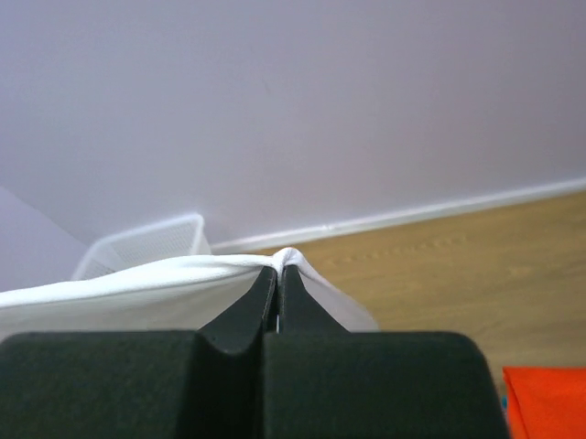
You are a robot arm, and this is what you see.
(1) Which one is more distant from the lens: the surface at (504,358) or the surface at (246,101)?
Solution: the surface at (246,101)
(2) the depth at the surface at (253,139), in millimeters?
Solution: 613 mm
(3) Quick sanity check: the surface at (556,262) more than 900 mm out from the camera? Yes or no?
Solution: no
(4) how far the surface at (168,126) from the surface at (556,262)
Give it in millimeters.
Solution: 647 mm
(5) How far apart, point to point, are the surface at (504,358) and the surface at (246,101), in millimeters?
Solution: 519 mm
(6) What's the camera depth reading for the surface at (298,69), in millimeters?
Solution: 508 mm
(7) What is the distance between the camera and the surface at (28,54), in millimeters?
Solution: 531 mm
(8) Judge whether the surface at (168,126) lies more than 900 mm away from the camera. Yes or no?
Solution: no
